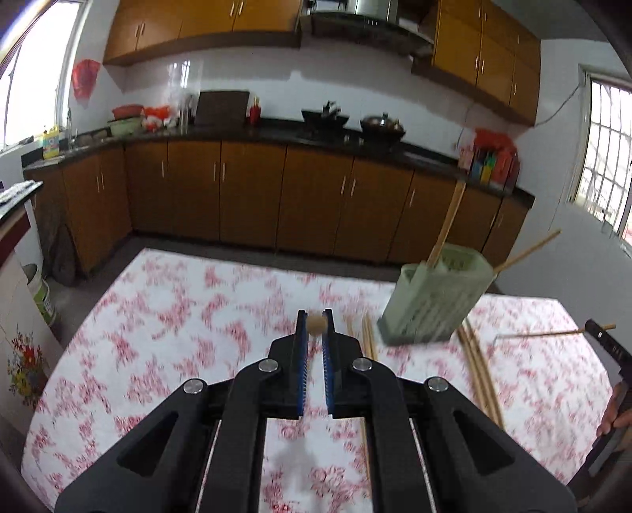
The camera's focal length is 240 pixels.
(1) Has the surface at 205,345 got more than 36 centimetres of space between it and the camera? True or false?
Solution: false
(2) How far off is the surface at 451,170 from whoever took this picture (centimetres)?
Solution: Somewhere near 151.7 centimetres.
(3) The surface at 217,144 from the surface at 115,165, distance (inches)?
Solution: About 29.6 inches.
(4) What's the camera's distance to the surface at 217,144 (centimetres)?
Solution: It's 120.7 centimetres away.
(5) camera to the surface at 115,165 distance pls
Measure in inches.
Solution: The depth is 43.2 inches.
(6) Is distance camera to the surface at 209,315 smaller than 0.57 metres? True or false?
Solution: true
